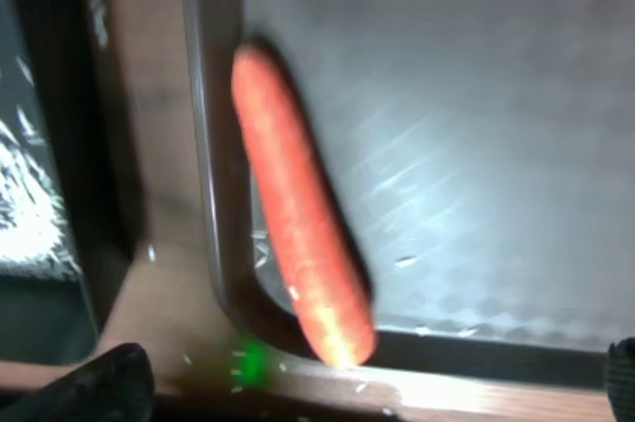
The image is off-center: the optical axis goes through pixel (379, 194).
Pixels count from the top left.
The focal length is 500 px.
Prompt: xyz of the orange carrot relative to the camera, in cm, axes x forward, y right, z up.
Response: [19.3, -2.3, -3.2]

